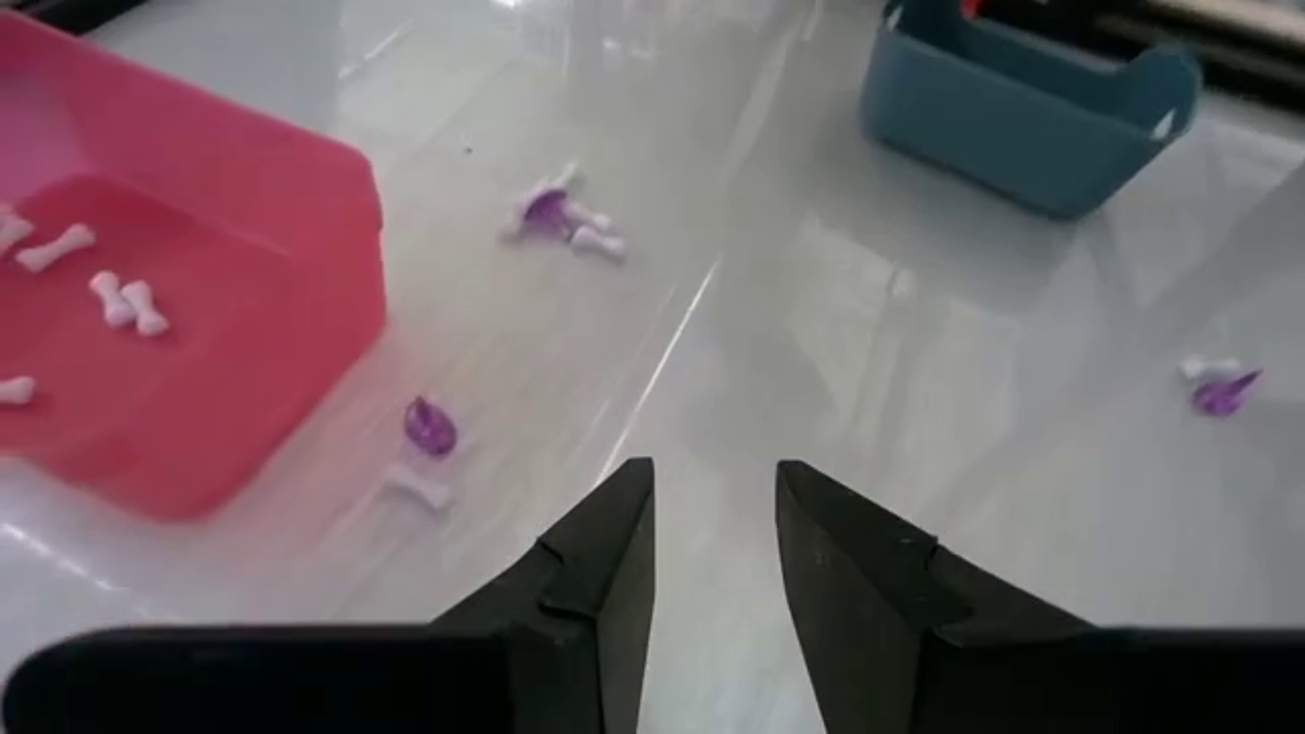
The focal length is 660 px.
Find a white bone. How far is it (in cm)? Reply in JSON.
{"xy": [74, 241], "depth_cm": 25.7}
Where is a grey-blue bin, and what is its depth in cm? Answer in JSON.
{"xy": [1049, 123], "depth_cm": 30.5}
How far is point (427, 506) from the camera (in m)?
0.222
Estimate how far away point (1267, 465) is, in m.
0.270
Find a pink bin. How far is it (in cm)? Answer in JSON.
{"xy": [225, 200], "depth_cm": 26.0}
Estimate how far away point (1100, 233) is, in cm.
34.4
